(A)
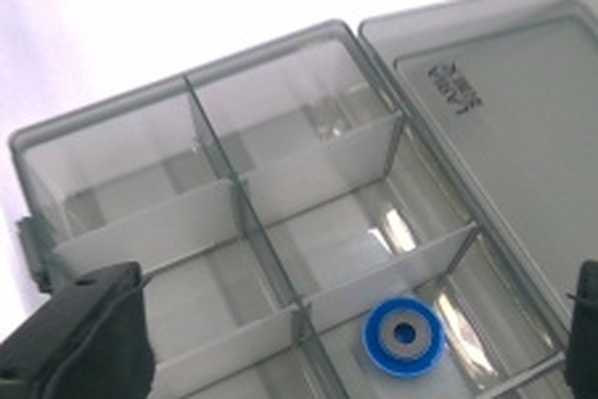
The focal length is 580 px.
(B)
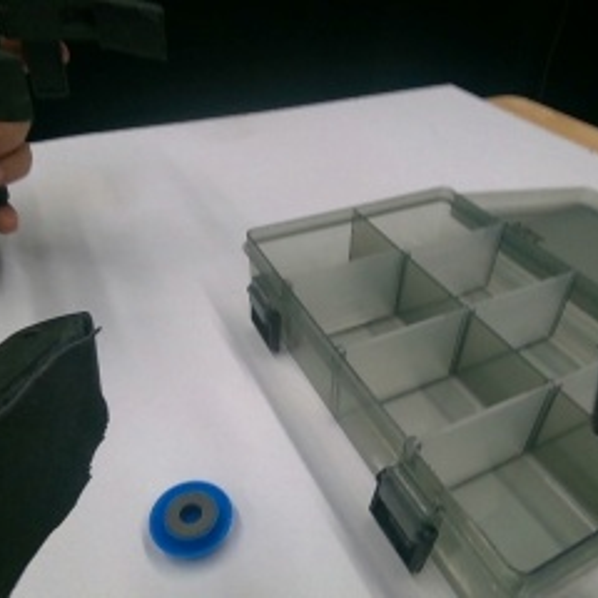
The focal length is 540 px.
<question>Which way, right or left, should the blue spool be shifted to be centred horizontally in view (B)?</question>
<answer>right</answer>
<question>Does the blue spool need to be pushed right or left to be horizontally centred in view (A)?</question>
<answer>left</answer>
